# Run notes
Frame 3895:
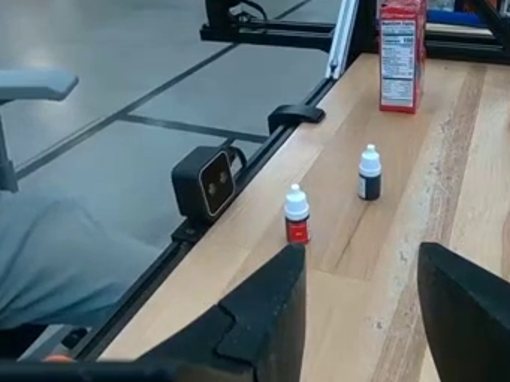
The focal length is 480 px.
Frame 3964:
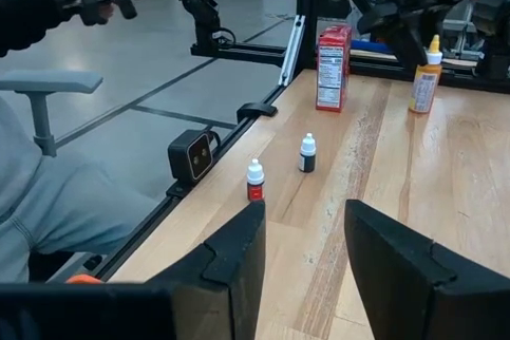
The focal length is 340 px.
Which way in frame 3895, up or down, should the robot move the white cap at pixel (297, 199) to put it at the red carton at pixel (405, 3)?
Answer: Up
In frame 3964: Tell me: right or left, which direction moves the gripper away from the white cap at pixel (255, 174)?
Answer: Right
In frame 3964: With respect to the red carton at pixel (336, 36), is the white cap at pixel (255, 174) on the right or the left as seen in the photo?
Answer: Left
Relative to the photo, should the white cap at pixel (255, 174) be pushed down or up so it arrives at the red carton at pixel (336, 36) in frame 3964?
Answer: Up
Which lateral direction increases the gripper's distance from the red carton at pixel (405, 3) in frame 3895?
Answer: Left
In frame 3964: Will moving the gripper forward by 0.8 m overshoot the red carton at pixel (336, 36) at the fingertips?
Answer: Yes
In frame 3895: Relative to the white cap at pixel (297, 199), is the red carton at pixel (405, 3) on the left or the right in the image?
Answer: Right
